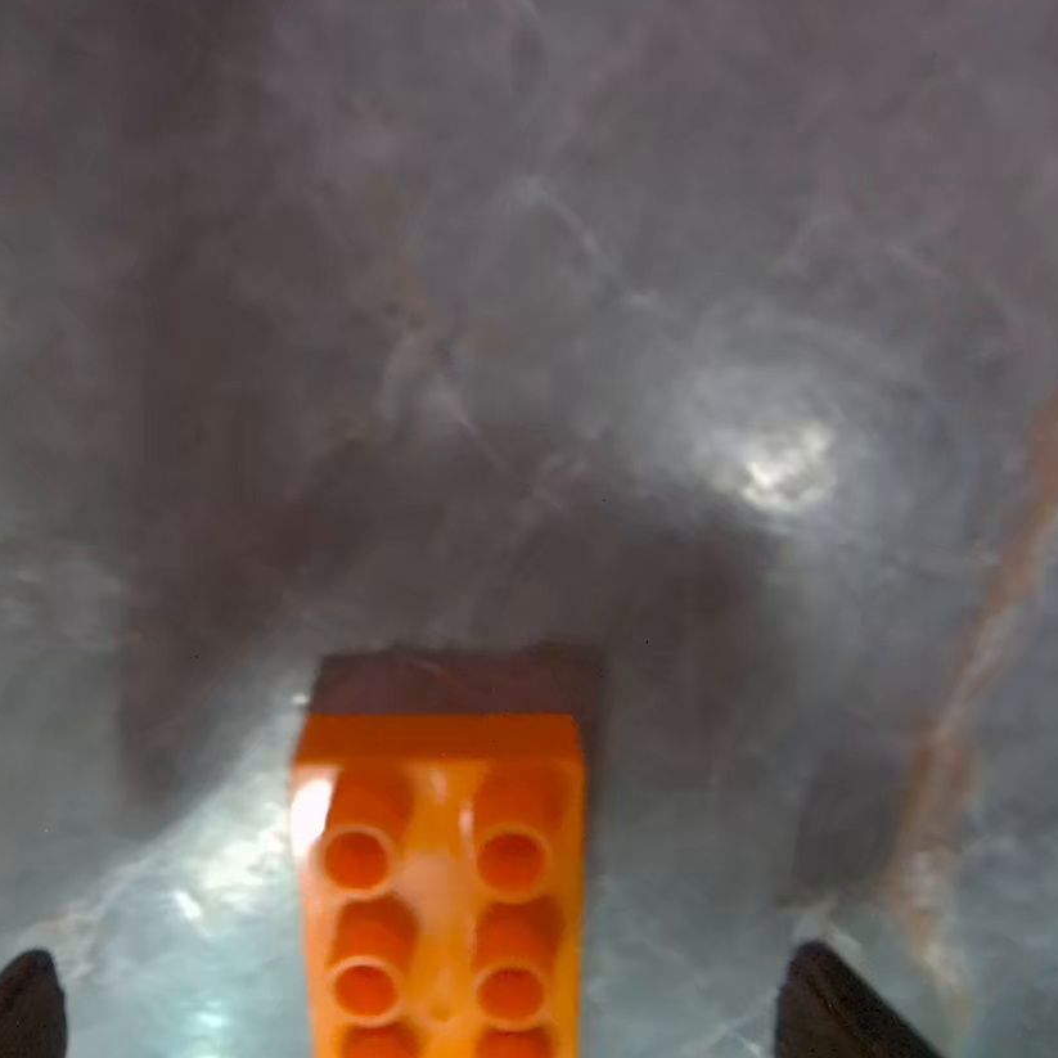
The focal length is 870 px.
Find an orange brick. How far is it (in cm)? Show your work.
Location: (431, 804)
Endpoints: (310, 982), (579, 982)
Size in pixels = 579 - 310 = 269 px
True size ~ 3.0 cm
Depth = focal length * true size / size in pixels = 870 * 3.0 / 269 = 9.7 cm
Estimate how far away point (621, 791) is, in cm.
10.2
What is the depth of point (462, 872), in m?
0.094
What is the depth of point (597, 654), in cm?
9.7
